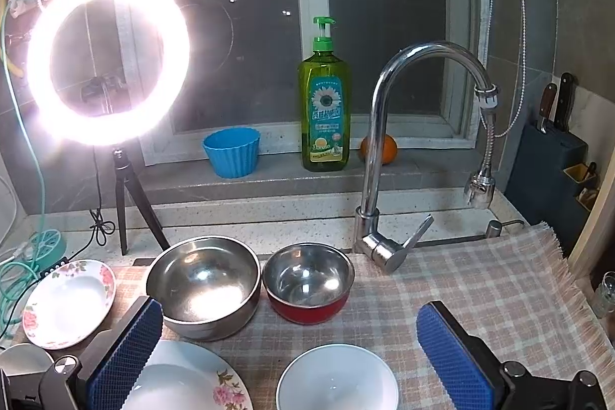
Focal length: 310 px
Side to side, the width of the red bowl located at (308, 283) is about 10.9 centimetres.
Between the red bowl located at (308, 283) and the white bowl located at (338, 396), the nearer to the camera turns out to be the white bowl.
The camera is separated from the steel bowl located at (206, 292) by 38.3 centimetres.
